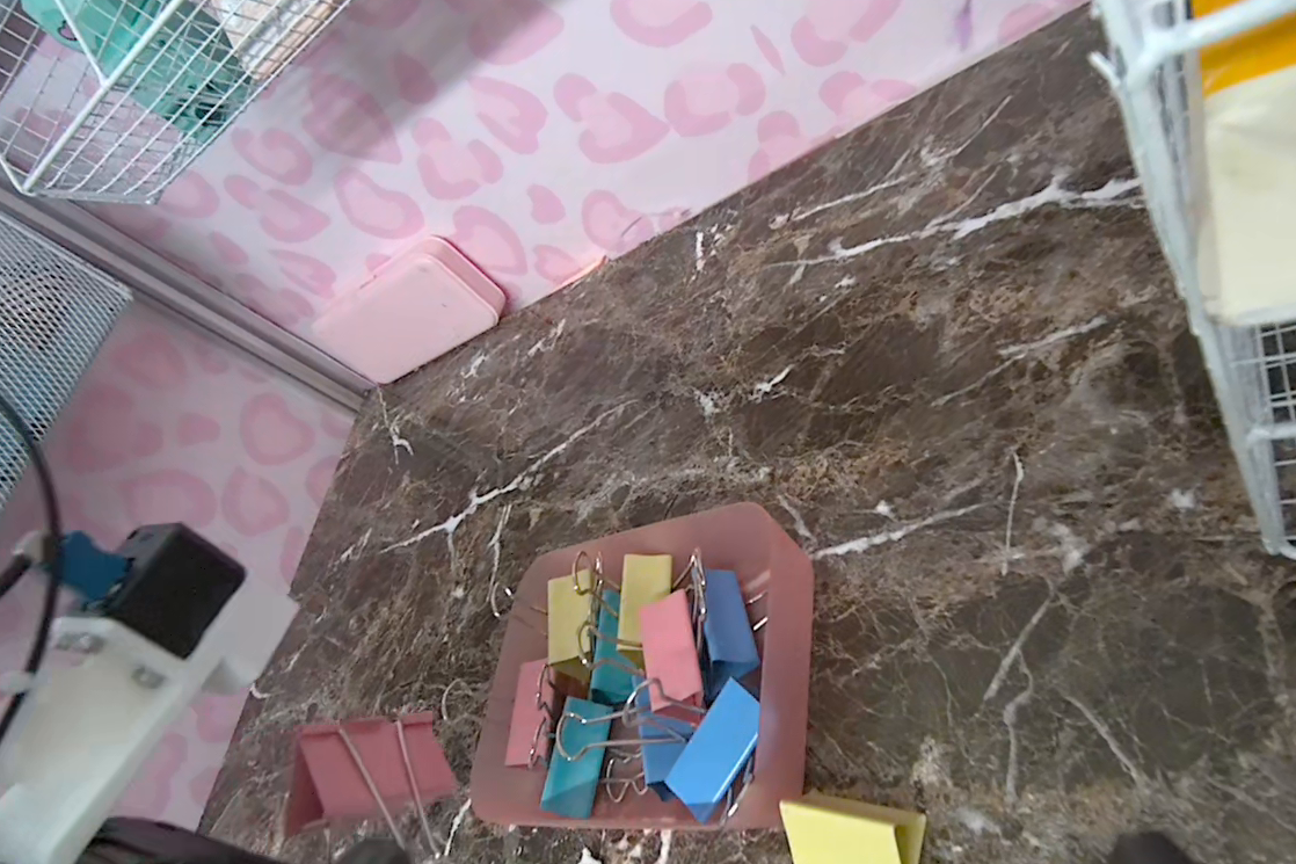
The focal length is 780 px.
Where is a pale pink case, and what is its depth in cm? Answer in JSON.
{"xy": [428, 299], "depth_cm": 70.3}
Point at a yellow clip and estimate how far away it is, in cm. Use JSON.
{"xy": [853, 846], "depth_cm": 28.6}
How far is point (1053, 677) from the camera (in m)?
0.287
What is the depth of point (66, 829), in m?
0.198
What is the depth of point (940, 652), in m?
0.319
